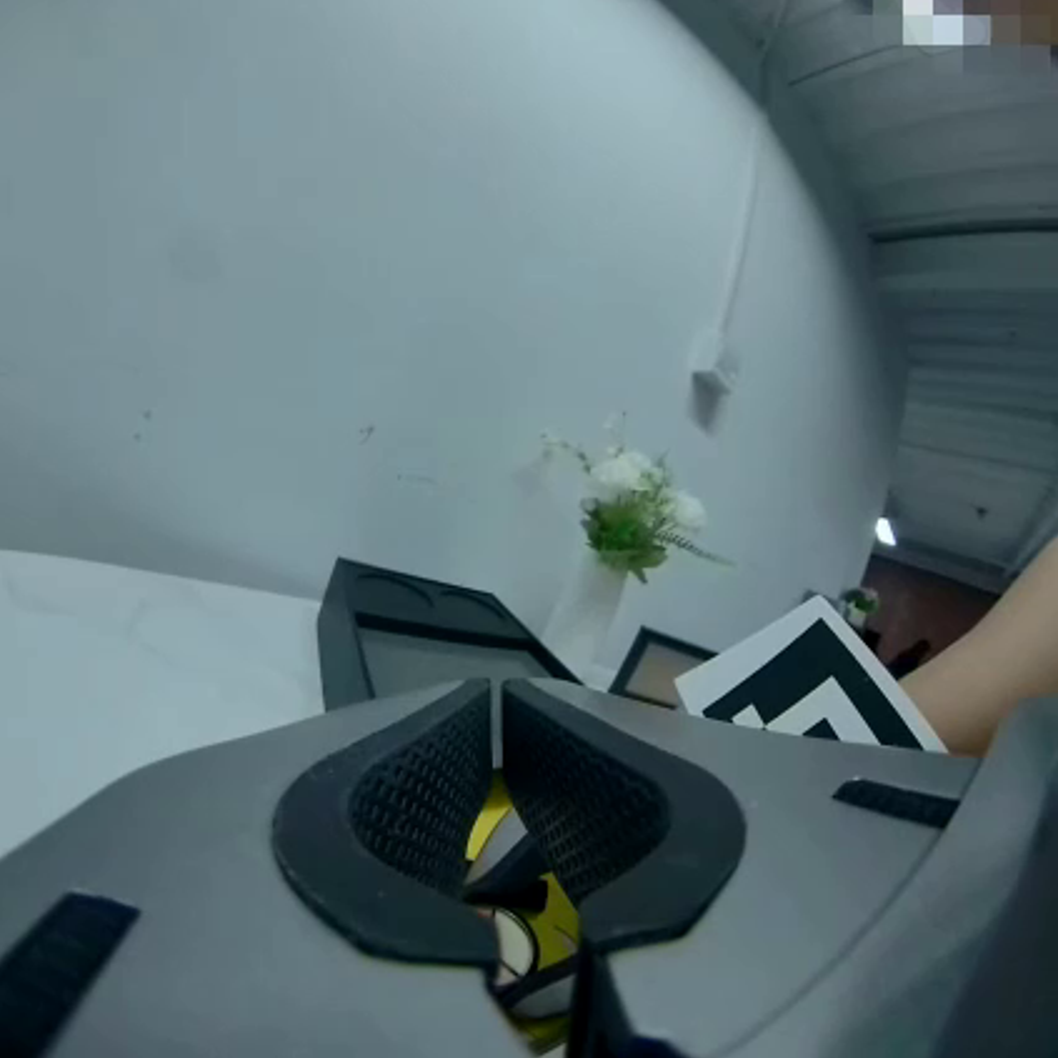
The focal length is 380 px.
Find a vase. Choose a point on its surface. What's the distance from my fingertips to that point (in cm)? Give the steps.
Where the fingertips would meet: pixel (510, 670), depth ≈ 11.0 cm
Vase: pixel (591, 594), depth ≈ 44.1 cm
Ahead = object depth − fingertip depth = 44.1 − 11.0 = 33.1 cm
Right of the fingertips ≈ 12.2 cm
Down from the fingertips ≈ 6.4 cm
Distance = √(ahead² + right² + down²) = √(33.1² + 12.2² + 6.4²) = 35.9 cm
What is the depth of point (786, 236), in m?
0.714
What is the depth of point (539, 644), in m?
0.374
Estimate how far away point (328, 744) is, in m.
0.068
